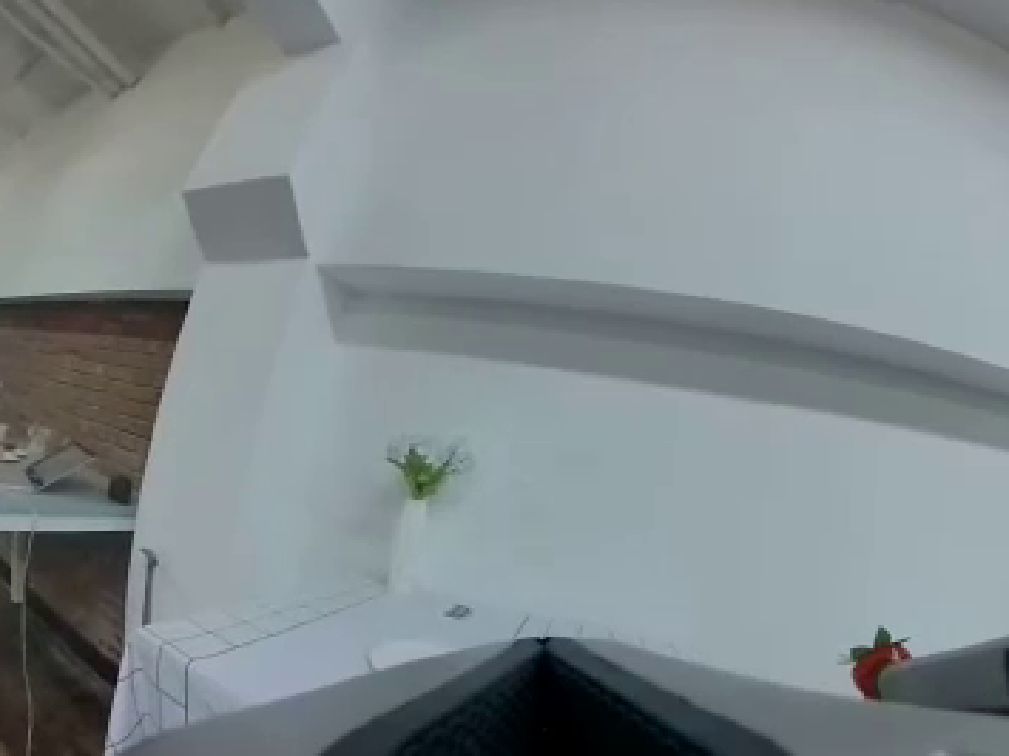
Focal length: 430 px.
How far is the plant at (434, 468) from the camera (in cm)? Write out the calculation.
Physical size ≈ 15.3 cm
Opposite edges: (396, 468), (467, 468)
Size in the image = 467 - 396 = 71 px
Distance from the camera = focal length · physical size / size in the image = 430 · 15.3 / 71 = 92.7 cm
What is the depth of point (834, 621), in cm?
88.0
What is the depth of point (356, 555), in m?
1.00
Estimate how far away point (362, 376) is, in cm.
107.7
